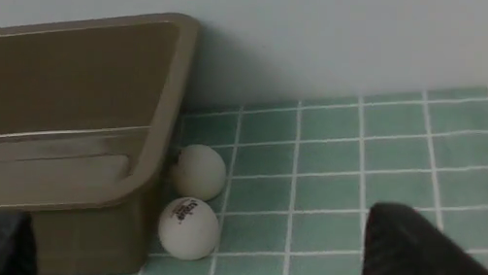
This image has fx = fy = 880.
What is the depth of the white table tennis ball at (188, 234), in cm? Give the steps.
True size ≈ 3.9 cm
Opposite edges: (188, 197), (188, 259)
Apparent size = 259 - 197 = 62 px
Depth = focal length * true size / apparent size = 880 * 3.9 / 62 = 55.4 cm
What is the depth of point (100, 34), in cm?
69.9
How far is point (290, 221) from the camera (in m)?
0.594
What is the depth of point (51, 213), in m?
0.534
